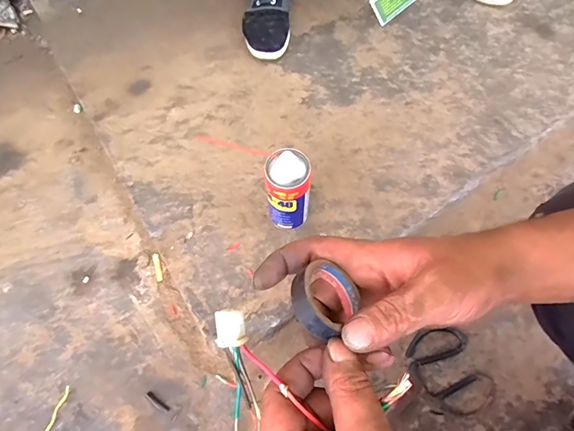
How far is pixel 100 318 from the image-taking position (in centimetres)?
64.9

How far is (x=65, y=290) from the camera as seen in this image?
26.47 inches

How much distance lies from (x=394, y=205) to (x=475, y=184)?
0.156 m

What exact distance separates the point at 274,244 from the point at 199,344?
0.196 meters

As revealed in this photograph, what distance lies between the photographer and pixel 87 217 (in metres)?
0.729

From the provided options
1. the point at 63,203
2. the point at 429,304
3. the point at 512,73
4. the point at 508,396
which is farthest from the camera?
the point at 512,73

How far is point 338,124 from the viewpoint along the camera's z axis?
2.490ft

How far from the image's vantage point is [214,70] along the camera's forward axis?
2.710 ft

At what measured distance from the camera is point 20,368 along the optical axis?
61.8 centimetres

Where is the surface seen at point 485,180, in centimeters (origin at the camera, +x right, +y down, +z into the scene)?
(35.7, -6.4, 71.9)

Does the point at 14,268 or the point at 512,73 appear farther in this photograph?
the point at 512,73

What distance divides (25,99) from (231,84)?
0.455 meters

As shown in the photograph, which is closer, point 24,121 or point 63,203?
point 63,203

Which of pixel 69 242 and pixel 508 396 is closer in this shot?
pixel 508 396

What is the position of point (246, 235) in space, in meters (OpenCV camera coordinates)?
(-0.068, 0.034, 0.666)

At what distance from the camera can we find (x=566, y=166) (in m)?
0.754

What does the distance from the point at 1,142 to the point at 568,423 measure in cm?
110.3

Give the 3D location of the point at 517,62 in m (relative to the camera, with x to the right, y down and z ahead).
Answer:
(0.487, -0.322, 0.844)

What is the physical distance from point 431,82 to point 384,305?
0.711 meters

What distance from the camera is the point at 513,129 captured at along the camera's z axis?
767 mm

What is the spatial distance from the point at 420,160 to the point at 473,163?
96mm

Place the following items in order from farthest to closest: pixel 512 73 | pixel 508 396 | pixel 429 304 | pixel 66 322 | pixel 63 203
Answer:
pixel 512 73, pixel 63 203, pixel 66 322, pixel 508 396, pixel 429 304

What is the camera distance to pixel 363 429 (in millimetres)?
195
